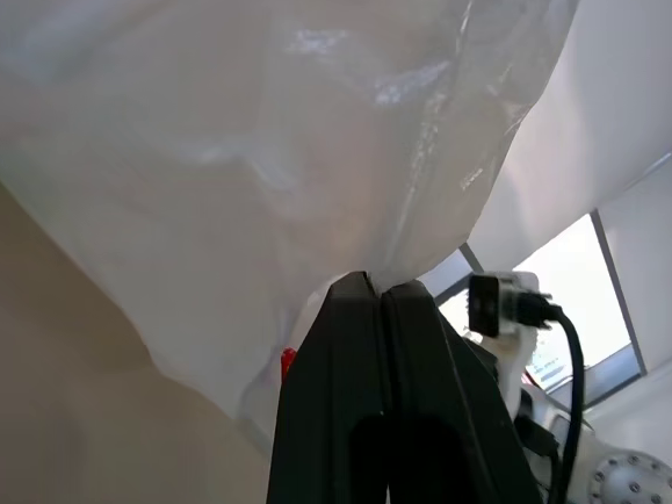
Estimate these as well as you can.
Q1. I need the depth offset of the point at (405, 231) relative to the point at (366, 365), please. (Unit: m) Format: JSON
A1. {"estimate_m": 0.023}

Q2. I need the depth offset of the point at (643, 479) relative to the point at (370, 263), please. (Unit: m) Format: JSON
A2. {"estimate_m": 0.198}

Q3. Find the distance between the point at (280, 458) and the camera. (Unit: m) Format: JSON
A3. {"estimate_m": 0.060}

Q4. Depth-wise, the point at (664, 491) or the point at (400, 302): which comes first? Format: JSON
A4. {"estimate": "point at (400, 302)"}

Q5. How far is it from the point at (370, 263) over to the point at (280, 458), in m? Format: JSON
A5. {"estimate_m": 0.042}

